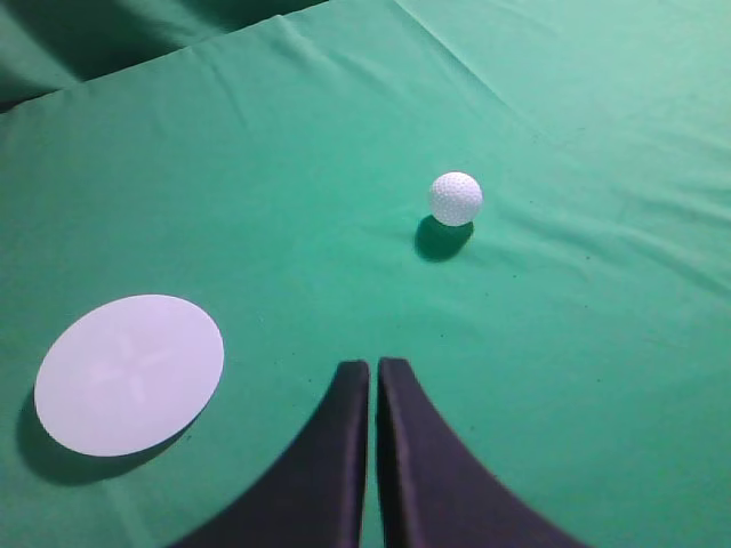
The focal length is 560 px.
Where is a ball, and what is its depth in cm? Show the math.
Position in the image: (455, 194)
Opposite edges: (456, 172), (456, 225)
Span in pixels = 225 − 172 = 53 px
Physical span ≈ 3.8 cm
Depth = focal length × physical span ÷ span in pixels = 560 × 3.8 ÷ 53 = 40.2 cm
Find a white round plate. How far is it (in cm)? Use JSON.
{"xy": [130, 373], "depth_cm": 37.4}
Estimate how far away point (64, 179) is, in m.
0.53
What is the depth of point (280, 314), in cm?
40.0
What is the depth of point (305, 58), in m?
0.61
